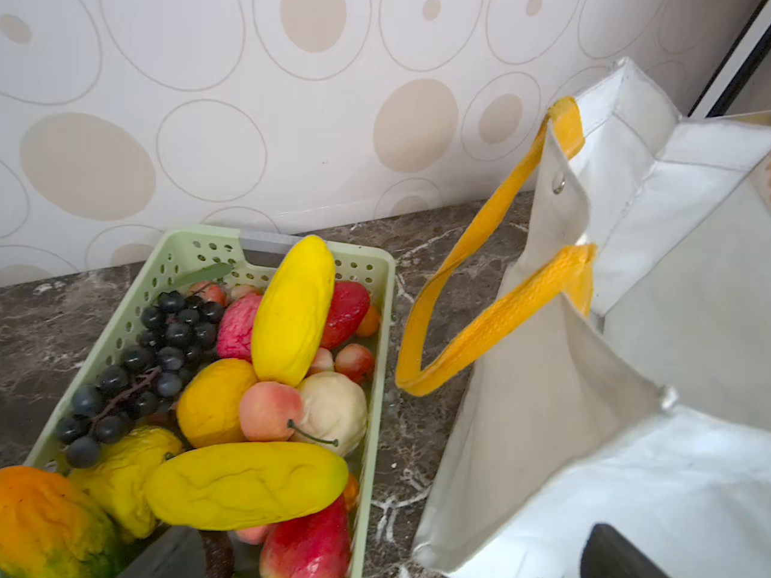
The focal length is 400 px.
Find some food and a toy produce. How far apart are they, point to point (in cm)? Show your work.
Food: at (227, 487), depth ≈ 23.9 cm
Toy produce: at (304, 567), depth ≈ 24.7 cm
Offset across the image ≈ 6.5 cm
Depth offset = 24.7 - 23.9 = 0.8 cm
Straight-line distance = sqrt(offset across the image^2 + depth offset^2) = sqrt(6.5^2 + 0.8^2) = 6.5 cm
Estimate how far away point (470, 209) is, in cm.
54.3
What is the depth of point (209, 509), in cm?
23.8
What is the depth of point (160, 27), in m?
0.326
